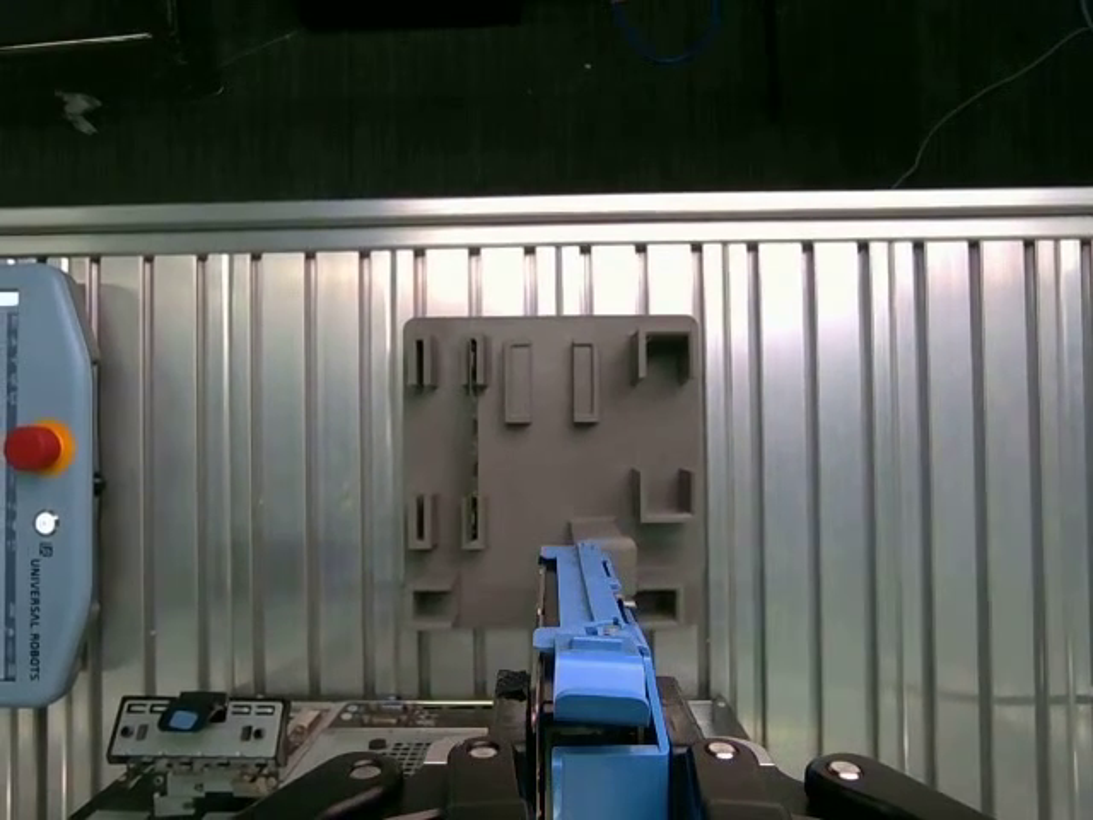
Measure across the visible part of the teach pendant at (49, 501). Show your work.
Actual size ≈ 29.0 cm
Opposite edges: (49, 265), (49, 704)
Size in the image = 704 − 265 = 439 px
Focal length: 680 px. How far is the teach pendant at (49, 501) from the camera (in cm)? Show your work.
Distance from the camera = focal length × actual size / size in the image = 680 × 29.0 / 439 = 44.9 cm
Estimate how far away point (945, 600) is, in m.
0.48
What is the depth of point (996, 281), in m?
0.48
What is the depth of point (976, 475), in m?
0.48
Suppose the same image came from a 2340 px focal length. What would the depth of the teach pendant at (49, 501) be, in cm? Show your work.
Distance from the camera = focal length × actual size / size in the image = 2340 × 29.0 / 439 = 154.6 cm
